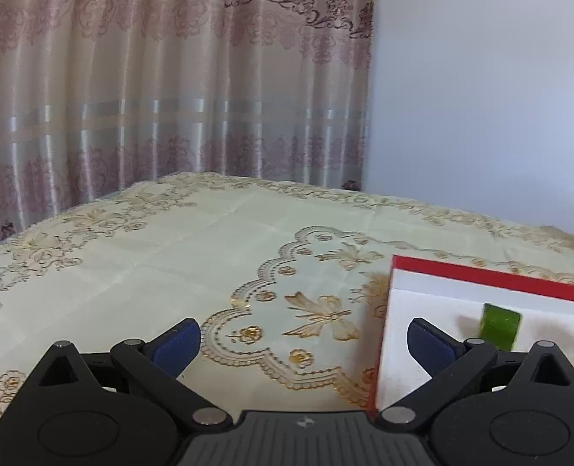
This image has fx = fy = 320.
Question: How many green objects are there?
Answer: There is one green object.

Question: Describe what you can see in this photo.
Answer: A white tray with a red rim sits on a table covered by a cream cloth with gold floral patterns, and a small green block is in the tray. Behind the table are a patterned curtain and a plain pale wall. Black gripper parts show along the bottom edge.

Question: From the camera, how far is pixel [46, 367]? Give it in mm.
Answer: roughly 69 millimetres

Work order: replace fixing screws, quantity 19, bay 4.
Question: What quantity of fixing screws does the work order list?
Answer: The work order lists 19 fixing screws.

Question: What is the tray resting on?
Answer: A table with a cream, gold-patterned cloth

